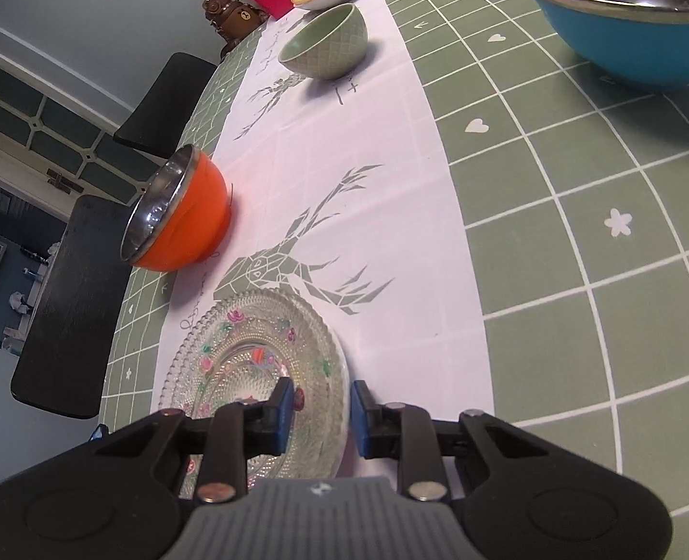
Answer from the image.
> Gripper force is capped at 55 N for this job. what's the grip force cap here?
55 N
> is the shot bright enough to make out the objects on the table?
yes, well lit
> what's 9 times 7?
63
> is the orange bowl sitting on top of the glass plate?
no, it's beside it
> What depth does the camera see the green checked tablecloth located at (568,218) at?
13.6 cm.
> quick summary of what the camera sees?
A black gripper is over a patterned clear plate on a table with a green checked cloth, with several colored bowls around and dark chairs to the left.
